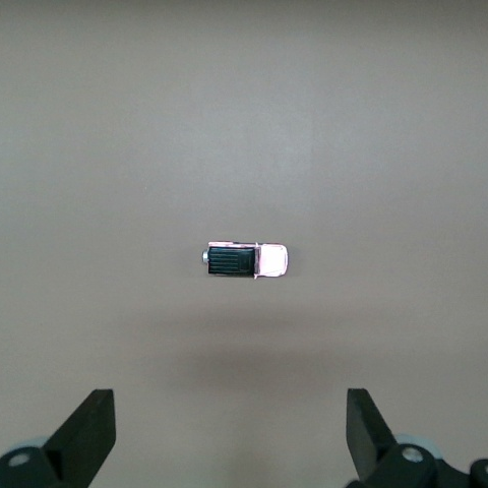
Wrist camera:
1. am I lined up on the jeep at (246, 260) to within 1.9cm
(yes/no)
Yes.
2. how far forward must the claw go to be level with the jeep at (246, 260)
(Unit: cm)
The jeep at (246, 260): 44.2cm.
